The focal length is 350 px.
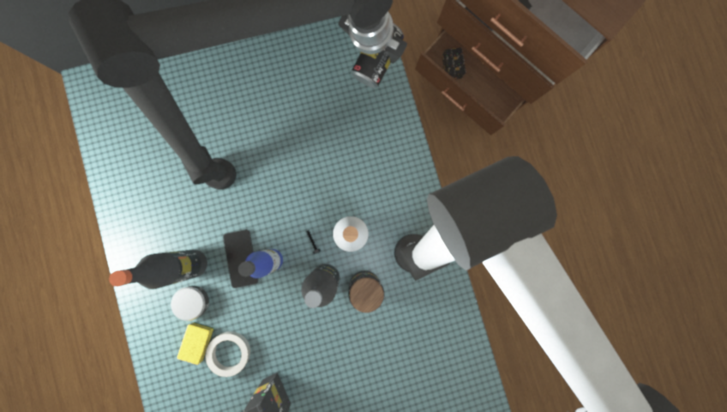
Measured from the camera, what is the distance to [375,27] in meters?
0.569

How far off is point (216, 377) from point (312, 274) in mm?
436

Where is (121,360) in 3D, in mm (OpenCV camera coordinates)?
(-1193, 758, 1743)

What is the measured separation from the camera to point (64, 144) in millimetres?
1812

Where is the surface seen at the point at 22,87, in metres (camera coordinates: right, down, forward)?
(-1.760, -0.613, 1.827)

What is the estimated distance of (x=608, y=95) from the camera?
1916 mm

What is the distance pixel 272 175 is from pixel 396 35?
47.8 cm

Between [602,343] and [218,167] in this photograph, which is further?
[218,167]

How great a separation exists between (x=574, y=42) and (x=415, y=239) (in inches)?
36.77

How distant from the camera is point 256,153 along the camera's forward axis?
0.966m

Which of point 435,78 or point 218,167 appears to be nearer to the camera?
point 218,167

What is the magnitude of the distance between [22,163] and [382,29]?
215.0 cm

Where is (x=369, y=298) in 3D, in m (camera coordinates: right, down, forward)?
(0.013, 0.210, 0.805)

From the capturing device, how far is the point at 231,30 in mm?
419

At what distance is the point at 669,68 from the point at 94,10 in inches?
101.04

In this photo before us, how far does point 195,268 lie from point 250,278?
13.8cm

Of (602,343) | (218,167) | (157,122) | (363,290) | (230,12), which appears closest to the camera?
(602,343)

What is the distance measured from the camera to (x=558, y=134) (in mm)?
1892

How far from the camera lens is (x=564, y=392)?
179.4 cm

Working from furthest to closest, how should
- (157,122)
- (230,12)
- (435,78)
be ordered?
(435,78) > (157,122) > (230,12)

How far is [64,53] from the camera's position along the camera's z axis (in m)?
0.907

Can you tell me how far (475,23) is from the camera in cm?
124.3

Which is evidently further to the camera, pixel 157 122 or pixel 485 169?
pixel 157 122
